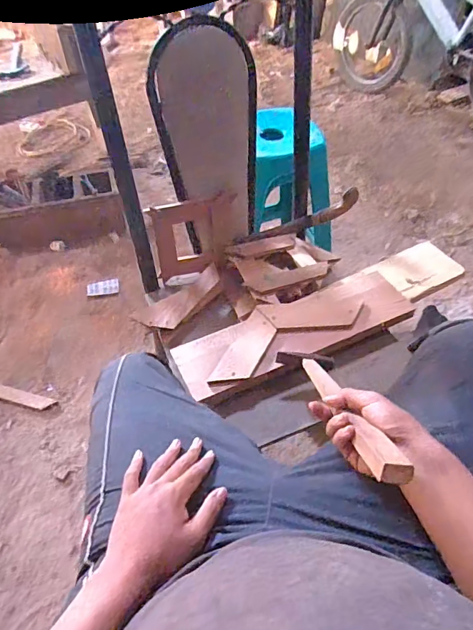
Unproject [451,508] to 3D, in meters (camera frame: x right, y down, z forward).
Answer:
(0.200, 0.180, 0.429)

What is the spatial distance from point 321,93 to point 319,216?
1.949 meters

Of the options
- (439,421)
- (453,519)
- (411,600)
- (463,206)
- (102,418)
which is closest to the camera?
(411,600)

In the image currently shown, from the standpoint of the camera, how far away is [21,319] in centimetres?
142.4

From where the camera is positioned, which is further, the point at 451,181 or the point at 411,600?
the point at 451,181

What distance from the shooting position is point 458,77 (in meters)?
2.164

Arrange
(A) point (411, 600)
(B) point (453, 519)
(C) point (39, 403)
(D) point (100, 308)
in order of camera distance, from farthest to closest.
(D) point (100, 308) → (C) point (39, 403) → (B) point (453, 519) → (A) point (411, 600)

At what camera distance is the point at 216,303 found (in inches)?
34.28

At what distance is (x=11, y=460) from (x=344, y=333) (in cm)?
87.6

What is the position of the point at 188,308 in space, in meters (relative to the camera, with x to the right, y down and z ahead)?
(-0.086, -0.011, 0.830)

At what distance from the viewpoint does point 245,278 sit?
86.9 cm

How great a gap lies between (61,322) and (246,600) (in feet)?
4.144

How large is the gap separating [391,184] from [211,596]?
1866 mm

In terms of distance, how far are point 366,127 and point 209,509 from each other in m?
2.181

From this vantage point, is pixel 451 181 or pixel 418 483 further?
pixel 451 181

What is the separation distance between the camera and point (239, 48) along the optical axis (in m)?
0.744

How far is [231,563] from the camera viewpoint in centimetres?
35.5

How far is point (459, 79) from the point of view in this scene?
7.113 ft

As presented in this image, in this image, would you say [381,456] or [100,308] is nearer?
[381,456]

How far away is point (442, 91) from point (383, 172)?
76.5cm

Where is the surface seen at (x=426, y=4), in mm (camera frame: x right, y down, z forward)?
(862, -1411, 2097)

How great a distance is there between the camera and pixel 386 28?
2.281 meters

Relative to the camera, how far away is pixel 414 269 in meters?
0.914
